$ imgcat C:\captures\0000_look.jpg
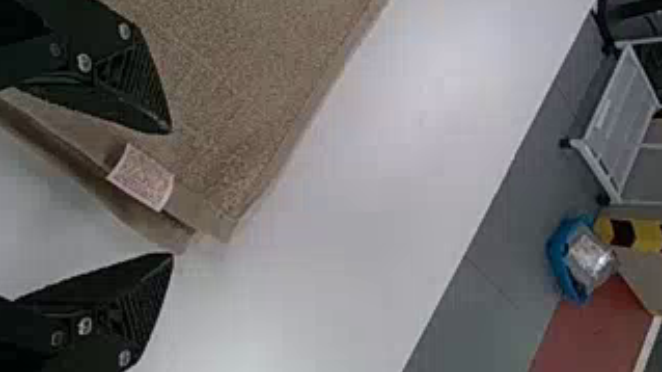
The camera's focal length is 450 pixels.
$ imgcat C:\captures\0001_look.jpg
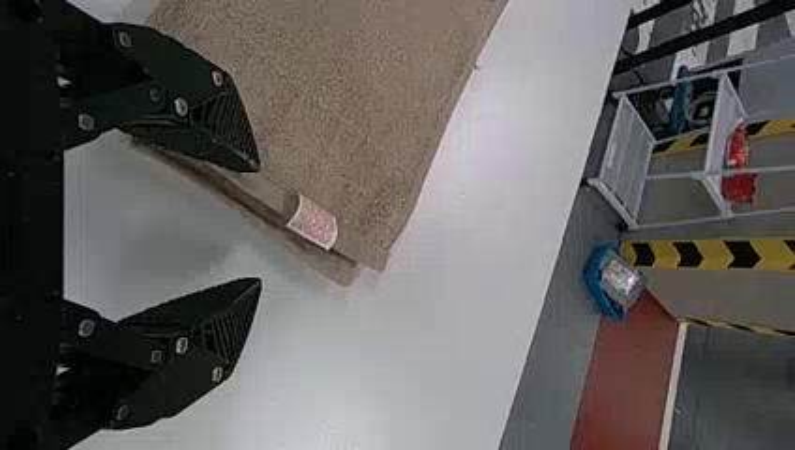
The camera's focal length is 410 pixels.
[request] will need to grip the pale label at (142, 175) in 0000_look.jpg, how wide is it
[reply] 2.6 centimetres
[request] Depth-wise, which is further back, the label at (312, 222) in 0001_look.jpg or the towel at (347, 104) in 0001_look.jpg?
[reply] The towel
